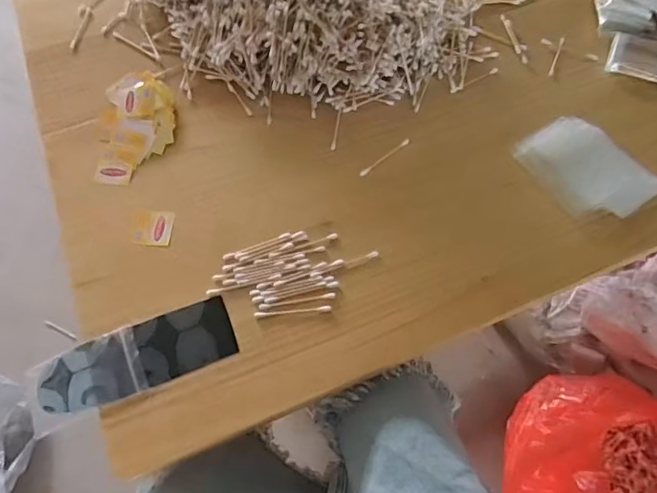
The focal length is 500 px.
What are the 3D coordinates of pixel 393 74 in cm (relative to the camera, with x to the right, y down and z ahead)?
(7.8, -20.6, 59.4)

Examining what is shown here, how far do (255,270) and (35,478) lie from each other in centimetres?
71.9

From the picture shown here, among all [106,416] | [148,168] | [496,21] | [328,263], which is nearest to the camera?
[106,416]

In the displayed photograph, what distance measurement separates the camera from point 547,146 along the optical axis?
55.7 cm

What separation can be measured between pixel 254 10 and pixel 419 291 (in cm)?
37.2

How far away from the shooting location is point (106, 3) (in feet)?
2.191

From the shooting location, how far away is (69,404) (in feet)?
1.415

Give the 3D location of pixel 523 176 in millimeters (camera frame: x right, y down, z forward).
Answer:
(215, -78, 546)

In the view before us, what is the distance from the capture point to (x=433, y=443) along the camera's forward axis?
438mm

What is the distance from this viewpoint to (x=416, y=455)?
423mm

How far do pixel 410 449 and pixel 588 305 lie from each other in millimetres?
681

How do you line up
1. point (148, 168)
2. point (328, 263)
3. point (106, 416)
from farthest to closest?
1. point (148, 168)
2. point (328, 263)
3. point (106, 416)

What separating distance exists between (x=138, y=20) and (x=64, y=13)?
9.5cm

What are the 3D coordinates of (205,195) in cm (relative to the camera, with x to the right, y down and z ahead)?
(-13.2, -5.5, 53.3)

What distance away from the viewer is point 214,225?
516 mm

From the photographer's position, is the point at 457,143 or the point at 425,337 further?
the point at 457,143

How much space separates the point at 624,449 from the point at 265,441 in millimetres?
651

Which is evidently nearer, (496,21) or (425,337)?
(425,337)

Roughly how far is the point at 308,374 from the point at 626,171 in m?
0.402

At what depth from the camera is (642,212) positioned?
521 millimetres

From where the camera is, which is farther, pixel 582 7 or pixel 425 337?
pixel 582 7

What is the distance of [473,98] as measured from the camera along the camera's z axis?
0.596 metres

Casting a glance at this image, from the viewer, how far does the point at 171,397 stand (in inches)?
17.31
